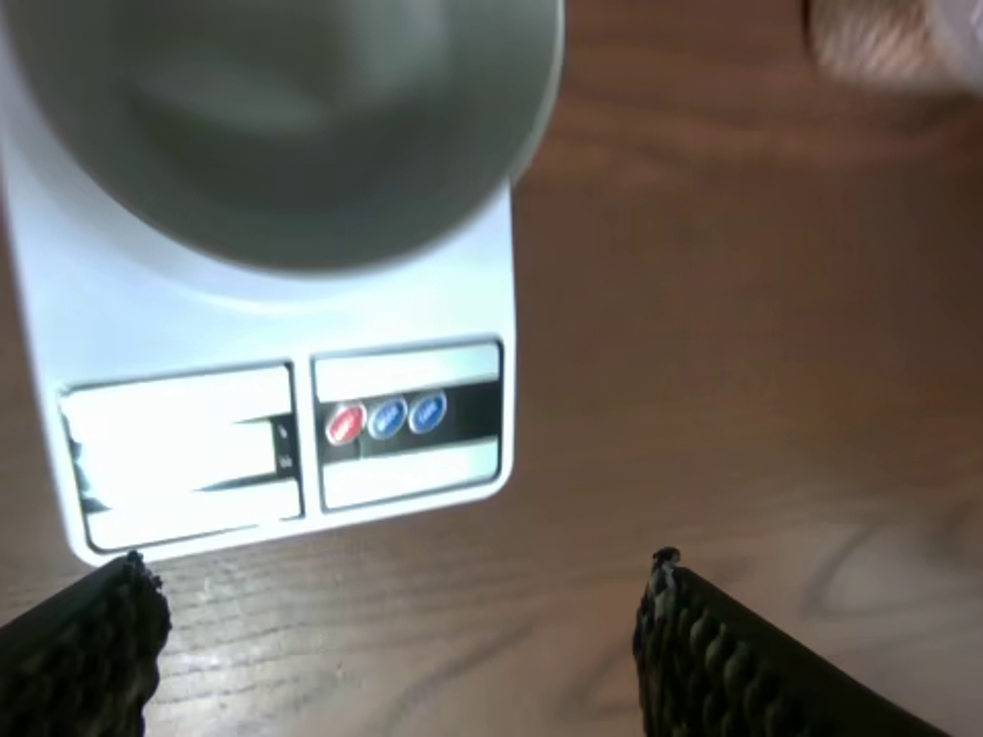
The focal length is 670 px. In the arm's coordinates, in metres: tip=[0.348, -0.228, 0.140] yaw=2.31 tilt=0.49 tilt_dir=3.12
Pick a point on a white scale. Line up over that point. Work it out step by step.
White scale: at (275, 406)
Going straight down, the gripper lands at: (266, 435)
Gap right in the picture ≈ 0.002 m
Gap up in the picture ≈ 0.010 m
Picture right, in the arm's axes = (cos(yaw), sin(yaw)) = (cos(2.31), sin(2.31)) = (-0.674, 0.739)
Picture up, in the arm's axes = (-sin(yaw), cos(yaw)) = (-0.739, -0.674)
Move = gap right · picture right + gap up · picture up = 0.002 · (-0.674, 0.739) + 0.010 · (-0.739, -0.674) = (-0.009, -0.005) m
Target = tip + move = (0.348, -0.228) + (-0.009, -0.005) = (0.339, -0.233) m
Distance to move = √((-0.009)² + (-0.005)²) = 0.010 m
Lined up before the move (within 0.02 m)? 0.010 < 0.02, so yes
